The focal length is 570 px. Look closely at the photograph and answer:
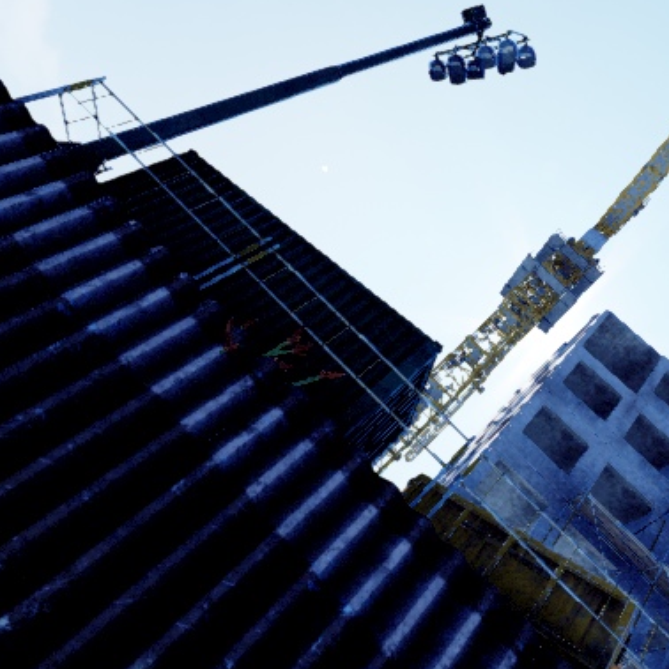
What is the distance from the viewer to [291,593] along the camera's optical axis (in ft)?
18.3

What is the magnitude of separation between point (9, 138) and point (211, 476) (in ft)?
16.8

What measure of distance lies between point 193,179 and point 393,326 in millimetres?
4610

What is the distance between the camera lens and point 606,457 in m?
25.6

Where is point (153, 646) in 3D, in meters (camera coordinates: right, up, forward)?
(-1.48, -2.64, 5.21)

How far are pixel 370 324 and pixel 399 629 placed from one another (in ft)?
14.7

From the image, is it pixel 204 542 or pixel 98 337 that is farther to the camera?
pixel 98 337

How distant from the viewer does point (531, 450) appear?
25027 mm

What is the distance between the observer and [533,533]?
23.0m

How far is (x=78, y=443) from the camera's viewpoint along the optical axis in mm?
5995

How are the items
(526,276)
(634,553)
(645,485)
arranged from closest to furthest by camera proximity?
(634,553) < (645,485) < (526,276)

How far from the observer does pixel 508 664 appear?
5556 mm

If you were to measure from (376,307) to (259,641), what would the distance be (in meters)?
5.10

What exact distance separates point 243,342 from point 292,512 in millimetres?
2069

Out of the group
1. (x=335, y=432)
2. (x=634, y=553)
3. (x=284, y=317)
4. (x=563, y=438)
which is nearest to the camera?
(x=335, y=432)

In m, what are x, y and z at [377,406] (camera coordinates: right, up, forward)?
(0.66, -1.00, 7.97)

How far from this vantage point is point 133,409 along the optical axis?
627 cm

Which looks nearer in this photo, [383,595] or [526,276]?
[383,595]

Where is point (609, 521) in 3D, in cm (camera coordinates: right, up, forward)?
(1158, -785, 2246)

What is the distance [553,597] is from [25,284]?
7.49 metres

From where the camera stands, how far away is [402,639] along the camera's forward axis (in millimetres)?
5535

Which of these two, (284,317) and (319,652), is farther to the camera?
(284,317)

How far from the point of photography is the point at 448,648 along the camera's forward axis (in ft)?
18.2
